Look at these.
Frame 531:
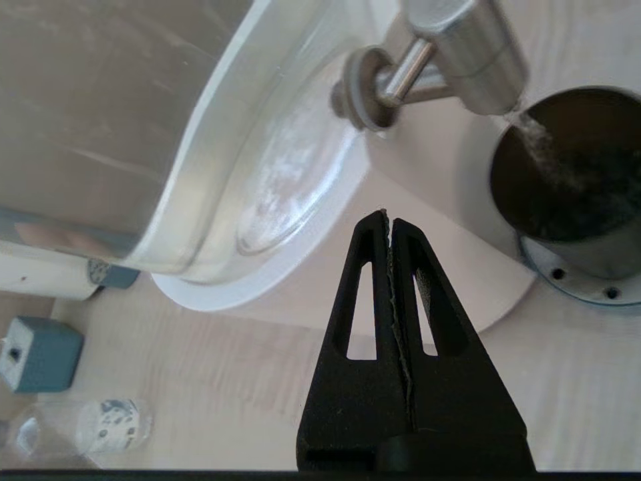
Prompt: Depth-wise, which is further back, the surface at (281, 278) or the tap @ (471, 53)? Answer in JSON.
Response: {"estimate": "surface at (281, 278)"}

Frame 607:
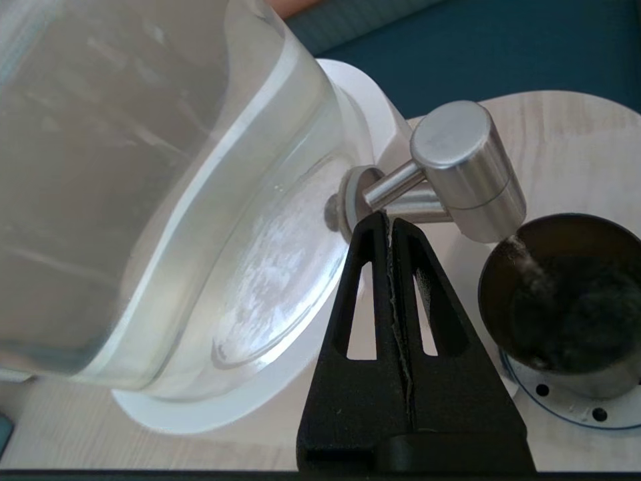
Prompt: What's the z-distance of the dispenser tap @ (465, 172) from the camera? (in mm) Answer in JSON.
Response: {"estimate_mm": 123}

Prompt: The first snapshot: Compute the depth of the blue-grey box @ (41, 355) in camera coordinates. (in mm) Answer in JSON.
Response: {"estimate_mm": 805}

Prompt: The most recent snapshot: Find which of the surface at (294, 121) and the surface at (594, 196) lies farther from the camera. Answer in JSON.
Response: {"estimate": "surface at (594, 196)"}

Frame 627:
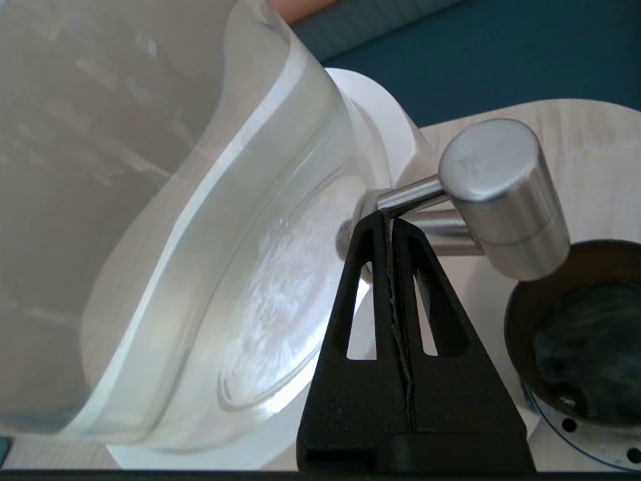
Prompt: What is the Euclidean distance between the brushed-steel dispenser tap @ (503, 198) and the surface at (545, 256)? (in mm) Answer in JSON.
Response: {"estimate_mm": 33}

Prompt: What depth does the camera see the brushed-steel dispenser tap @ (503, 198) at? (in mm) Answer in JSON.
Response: {"estimate_mm": 101}

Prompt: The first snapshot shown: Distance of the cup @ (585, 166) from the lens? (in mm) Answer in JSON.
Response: {"estimate_mm": 219}

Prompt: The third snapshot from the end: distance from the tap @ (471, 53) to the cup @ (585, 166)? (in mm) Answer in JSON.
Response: {"estimate_mm": 129}

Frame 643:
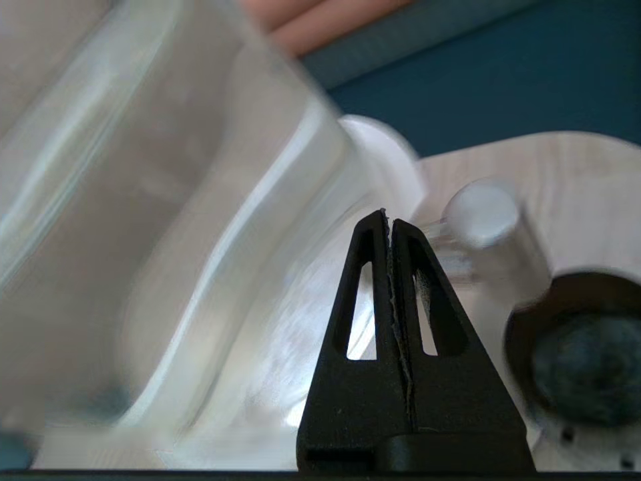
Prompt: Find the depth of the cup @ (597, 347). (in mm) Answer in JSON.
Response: {"estimate_mm": 196}

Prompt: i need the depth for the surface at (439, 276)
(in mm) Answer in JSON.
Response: {"estimate_mm": 101}

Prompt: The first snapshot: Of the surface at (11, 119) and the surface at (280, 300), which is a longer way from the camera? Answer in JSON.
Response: {"estimate": "surface at (280, 300)"}

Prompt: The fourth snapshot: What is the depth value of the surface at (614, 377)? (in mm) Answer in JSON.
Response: {"estimate_mm": 186}

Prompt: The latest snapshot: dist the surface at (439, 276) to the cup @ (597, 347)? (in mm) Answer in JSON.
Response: {"estimate_mm": 146}

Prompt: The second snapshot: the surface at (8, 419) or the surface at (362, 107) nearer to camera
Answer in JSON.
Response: {"estimate": "surface at (362, 107)"}

